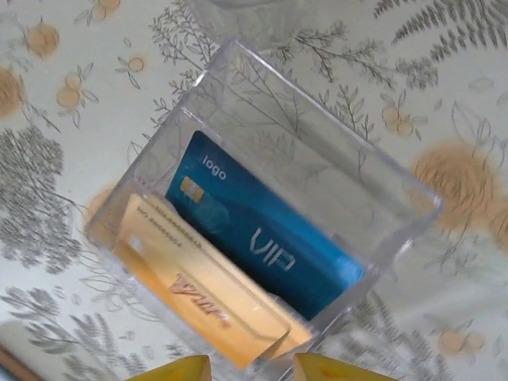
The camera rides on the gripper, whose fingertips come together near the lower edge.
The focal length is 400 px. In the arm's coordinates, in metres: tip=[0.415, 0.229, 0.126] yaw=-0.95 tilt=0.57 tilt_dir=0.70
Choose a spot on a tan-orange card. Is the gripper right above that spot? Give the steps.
Tan-orange card: at (195, 283)
Where the gripper would land: (259, 331)
Offset right in the picture ≈ -0.028 m
Offset up in the picture ≈ 0.020 m
Picture right, in the arm's axes = (cos(yaw), sin(yaw)) = (cos(-0.95), sin(-0.95)) = (0.582, -0.813)
Picture up, in the arm's axes = (-sin(yaw), cos(yaw)) = (0.813, 0.582)
Move = offset right × picture right + offset up × picture up = -0.028 × (0.582, -0.813) + 0.020 × (0.813, 0.582) = (0.000, 0.034) m
Target = tip + move = (0.415, 0.229) + (0.000, 0.034) = (0.415, 0.263) m
Distance to move = √(0.000² + 0.034²) = 0.034 m
Lined up (within 0.02 m)? 0.034 ≥ 0.02, so no
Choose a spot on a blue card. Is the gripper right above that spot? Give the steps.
Blue card: at (260, 233)
Where the gripper would land: (259, 331)
Offset right in the picture ≈ 0.001 m
Offset up in the picture ≈ 0.040 m
Picture right, in the arm's axes = (cos(yaw), sin(yaw)) = (cos(-0.95), sin(-0.95)) = (0.582, -0.813)
Picture up, in the arm's axes = (-sin(yaw), cos(yaw)) = (0.813, 0.582)
Move = offset right × picture right + offset up × picture up = 0.001 × (0.582, -0.813) + 0.040 × (0.813, 0.582) = (0.033, 0.022) m
Target = tip + move = (0.415, 0.229) + (0.033, 0.022) = (0.448, 0.251) m
Distance to move = √(0.033² + 0.022²) = 0.040 m
Lined up (within 0.02 m)? 0.040 ≥ 0.02, so no
